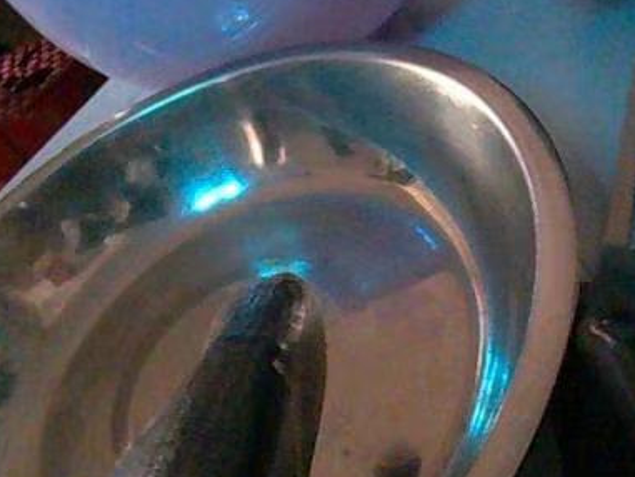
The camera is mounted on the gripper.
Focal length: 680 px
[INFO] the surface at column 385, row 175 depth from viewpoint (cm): 15.2
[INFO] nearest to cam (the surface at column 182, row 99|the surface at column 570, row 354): surface at column 570, row 354
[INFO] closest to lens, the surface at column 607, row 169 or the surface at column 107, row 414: surface at column 607, row 169
